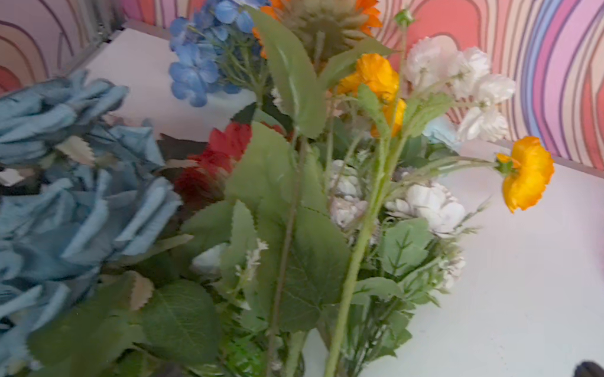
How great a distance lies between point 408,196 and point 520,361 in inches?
7.77

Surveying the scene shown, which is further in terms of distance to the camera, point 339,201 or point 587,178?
point 587,178

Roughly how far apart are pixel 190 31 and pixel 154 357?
0.29 meters

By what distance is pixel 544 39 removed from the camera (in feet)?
1.45

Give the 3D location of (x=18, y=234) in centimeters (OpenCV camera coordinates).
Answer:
(-12.4, 1.8, 20.9)

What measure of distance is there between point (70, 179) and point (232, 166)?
8.9 centimetres

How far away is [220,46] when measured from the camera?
43.4cm

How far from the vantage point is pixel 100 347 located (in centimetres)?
21.5

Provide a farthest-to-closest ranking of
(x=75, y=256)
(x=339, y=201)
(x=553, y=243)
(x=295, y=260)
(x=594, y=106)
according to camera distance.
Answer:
(x=594, y=106), (x=553, y=243), (x=339, y=201), (x=295, y=260), (x=75, y=256)

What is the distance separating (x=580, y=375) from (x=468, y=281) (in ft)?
1.10

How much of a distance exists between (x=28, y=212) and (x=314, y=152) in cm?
17.1

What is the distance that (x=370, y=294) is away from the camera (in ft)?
1.01

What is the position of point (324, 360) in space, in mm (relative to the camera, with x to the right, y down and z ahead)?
(22, 133, 341)

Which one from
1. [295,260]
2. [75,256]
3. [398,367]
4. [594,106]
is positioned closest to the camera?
[75,256]

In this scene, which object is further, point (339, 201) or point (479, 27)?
point (479, 27)

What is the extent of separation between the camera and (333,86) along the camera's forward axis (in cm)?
30.3

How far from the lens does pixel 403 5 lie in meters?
0.47

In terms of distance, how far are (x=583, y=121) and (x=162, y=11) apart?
0.61 meters

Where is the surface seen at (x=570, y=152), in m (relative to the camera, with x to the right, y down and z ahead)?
(0.406, -0.050, 0.534)

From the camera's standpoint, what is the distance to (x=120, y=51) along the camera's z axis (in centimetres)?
53.6

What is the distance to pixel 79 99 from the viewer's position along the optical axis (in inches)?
9.48

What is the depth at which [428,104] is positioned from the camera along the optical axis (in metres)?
0.34

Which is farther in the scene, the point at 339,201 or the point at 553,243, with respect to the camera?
the point at 553,243
